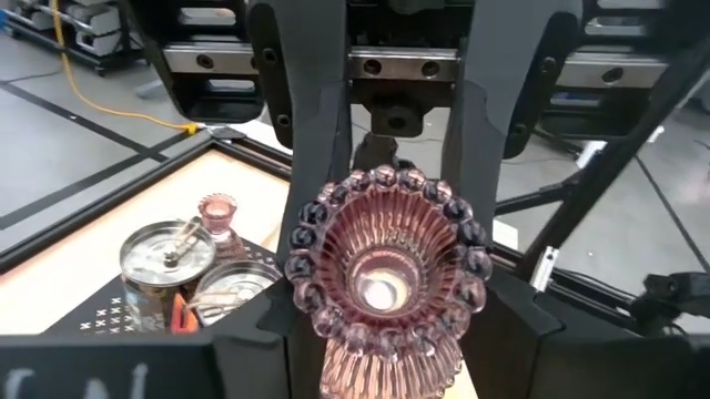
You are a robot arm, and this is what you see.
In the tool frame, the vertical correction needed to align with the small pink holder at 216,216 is 7.3 cm down.
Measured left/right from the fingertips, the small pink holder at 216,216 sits 14.5 cm left.
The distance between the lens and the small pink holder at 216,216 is 34.0 cm.
